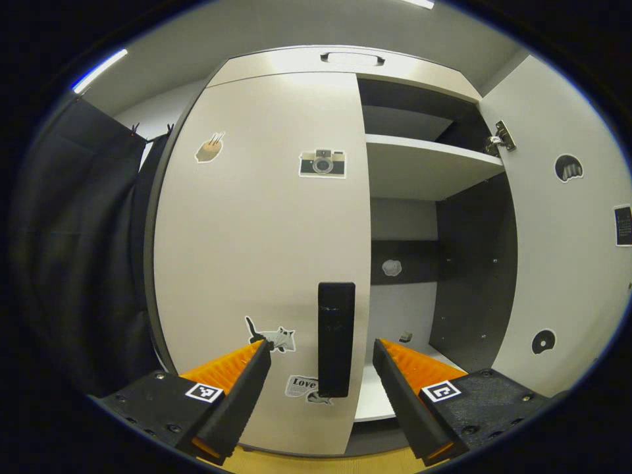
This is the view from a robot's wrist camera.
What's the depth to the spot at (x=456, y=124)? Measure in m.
Approximately 0.325 m
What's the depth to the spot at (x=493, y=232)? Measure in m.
Approximately 0.274 m
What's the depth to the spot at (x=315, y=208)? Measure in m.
Approximately 0.208 m
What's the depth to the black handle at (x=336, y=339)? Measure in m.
Approximately 0.161 m
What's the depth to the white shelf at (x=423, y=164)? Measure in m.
Approximately 0.282 m
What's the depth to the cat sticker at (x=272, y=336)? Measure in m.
Approximately 0.197 m
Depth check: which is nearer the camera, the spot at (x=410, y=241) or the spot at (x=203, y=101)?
The spot at (x=203, y=101)
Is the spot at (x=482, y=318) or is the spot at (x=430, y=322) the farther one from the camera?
The spot at (x=430, y=322)
